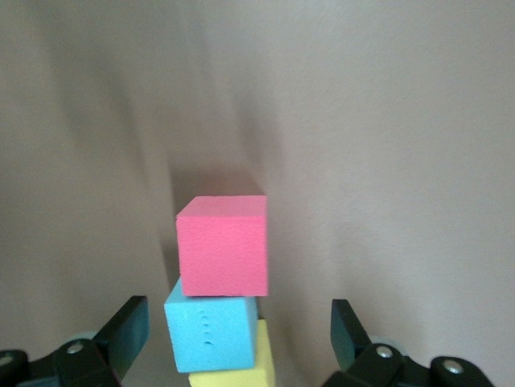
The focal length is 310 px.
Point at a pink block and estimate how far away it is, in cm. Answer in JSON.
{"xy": [220, 229], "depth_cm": 20.0}
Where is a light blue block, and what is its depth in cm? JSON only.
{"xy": [213, 330], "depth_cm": 21.8}
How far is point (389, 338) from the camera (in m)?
0.287
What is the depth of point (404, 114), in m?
0.244
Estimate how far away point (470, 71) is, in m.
0.235
